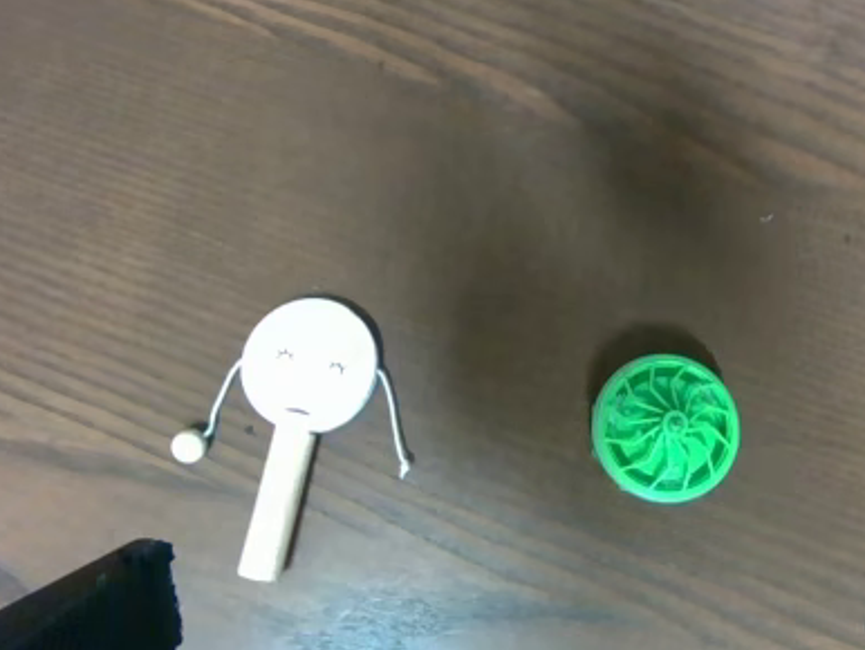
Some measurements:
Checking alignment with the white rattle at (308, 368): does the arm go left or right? left
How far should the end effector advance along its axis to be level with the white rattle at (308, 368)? approx. 16.5 cm
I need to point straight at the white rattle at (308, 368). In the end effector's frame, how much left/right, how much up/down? left by 7.6 cm, then down by 6.2 cm
